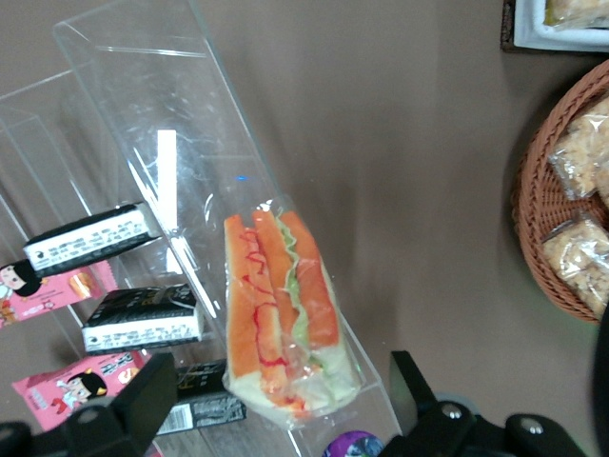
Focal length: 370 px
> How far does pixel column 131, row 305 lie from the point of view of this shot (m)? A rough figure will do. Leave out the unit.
0.25
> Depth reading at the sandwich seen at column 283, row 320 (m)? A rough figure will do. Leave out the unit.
0.16
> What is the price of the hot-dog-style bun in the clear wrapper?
The photo doesn't show a price for the bun, so I can't tell.
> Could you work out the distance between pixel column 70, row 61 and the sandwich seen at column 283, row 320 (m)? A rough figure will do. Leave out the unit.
0.19
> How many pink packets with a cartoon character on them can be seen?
There are two pink packets with a cartoon character.
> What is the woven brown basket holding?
The woven basket is holding clear-wrapped, pale tan food items.
